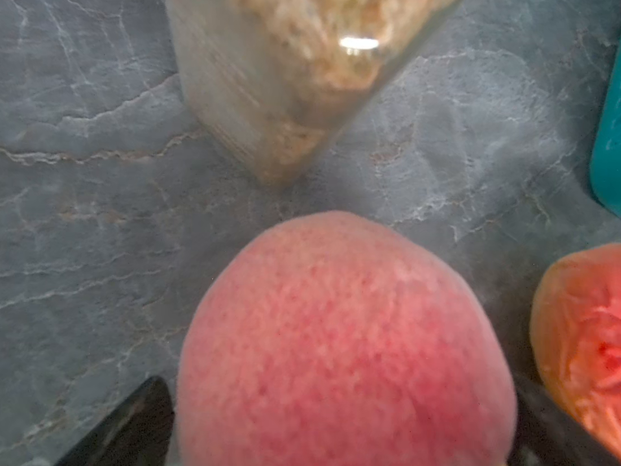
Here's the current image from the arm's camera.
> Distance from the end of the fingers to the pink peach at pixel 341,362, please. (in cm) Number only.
3.8
